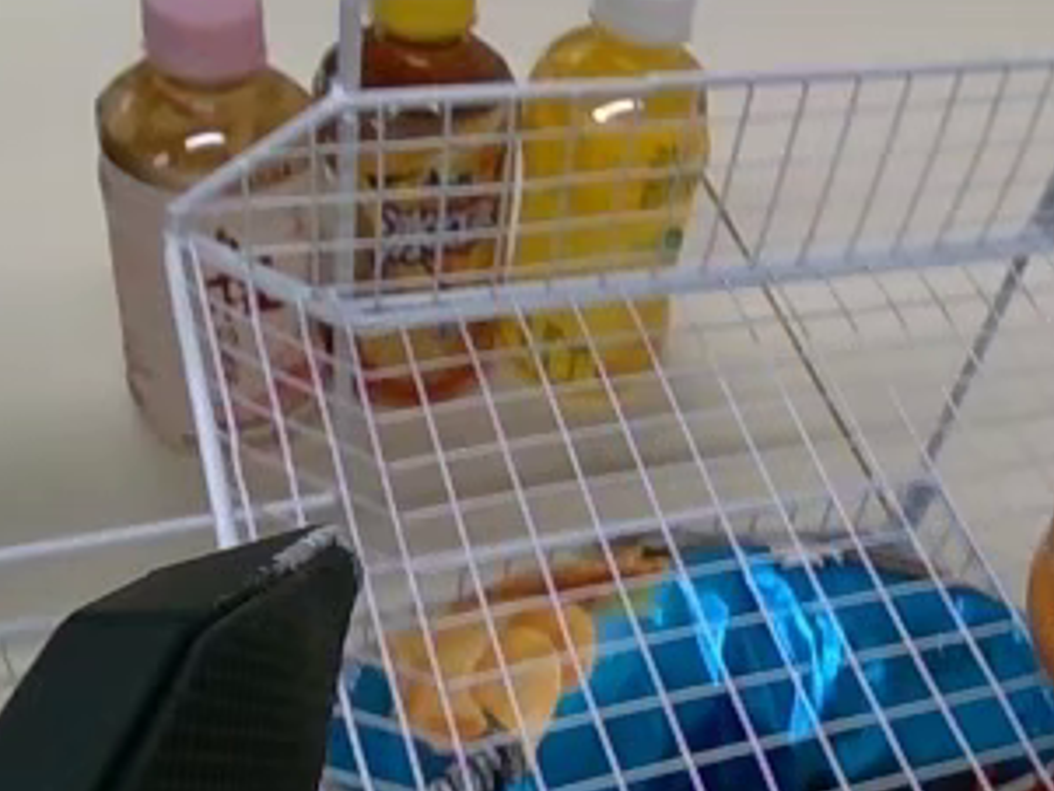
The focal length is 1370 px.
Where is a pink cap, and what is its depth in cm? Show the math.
Location: (201, 12)
Opposite edges: (145, 22), (260, 22)
Size in the image = 260 - 145 = 115 px
Real size: about 3.0 cm
Distance from the camera = focal length * real size / size in the image = 1370 * 3.0 / 115 = 35.7 cm
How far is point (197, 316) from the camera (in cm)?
25.8
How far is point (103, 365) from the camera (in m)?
0.461
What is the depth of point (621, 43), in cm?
41.2
